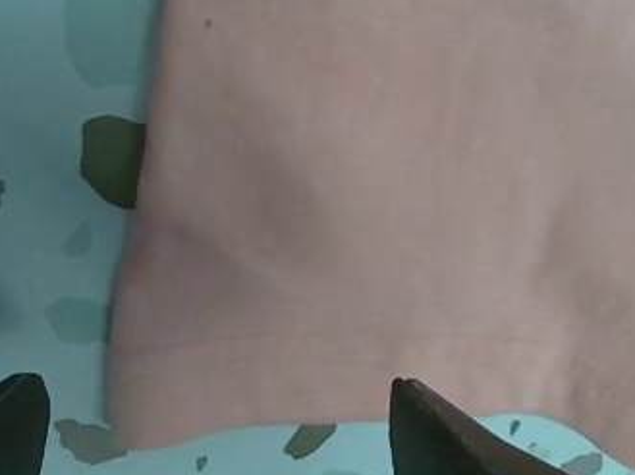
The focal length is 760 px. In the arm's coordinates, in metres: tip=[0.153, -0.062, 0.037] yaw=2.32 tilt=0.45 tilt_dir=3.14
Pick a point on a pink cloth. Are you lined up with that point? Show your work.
Pink cloth: at (508, 64)
Where the gripper would land: (179, 311)
Error right in the picture ≈ 0.078 m
Error up in the picture ≈ 0.052 m
Picture right, in the arm's axes = (cos(yaw), sin(yaw)) = (cos(2.32), sin(2.32)) = (-0.681, 0.732)
Picture up, in the arm's axes = (-sin(yaw), cos(yaw)) = (-0.732, -0.681)
Move = error right × picture right + error up × picture up = 0.078 × (-0.681, 0.732) + 0.052 × (-0.732, -0.681) = (-0.091, 0.022) m
Goal = tip + move = (0.153, -0.062) + (-0.091, 0.022) = (0.062, -0.040) m
Distance to move = √((-0.091)² + 0.022²) = 0.094 m
Lined up (within 0.02 m)? 0.094 ≥ 0.02, so no
